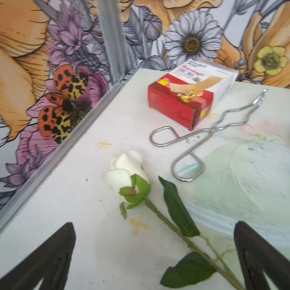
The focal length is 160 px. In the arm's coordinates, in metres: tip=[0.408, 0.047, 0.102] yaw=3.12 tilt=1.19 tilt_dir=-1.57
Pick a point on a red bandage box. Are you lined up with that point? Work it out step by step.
Red bandage box: pixel (183, 100)
Going straight down, the gripper lands at: (162, 259)
Gap right in the picture ≈ 0.041 m
Gap up in the picture ≈ 0.192 m
Picture right, in the arm's axes = (cos(yaw), sin(yaw)) = (cos(3.12), sin(3.12)) = (-1.000, 0.022)
Picture up, in the arm's axes = (-sin(yaw), cos(yaw)) = (-0.022, -1.000)
Move = gap right × picture right + gap up × picture up = 0.041 × (-1.000, 0.022) + 0.192 × (-0.022, -1.000) = (-0.045, -0.191) m
Goal = tip + move = (0.408, 0.047) + (-0.045, -0.191) = (0.363, -0.144) m
Distance to move = √((-0.045)² + (-0.191)²) = 0.196 m
Lined up (within 0.02 m)? 0.196 ≥ 0.02, so no
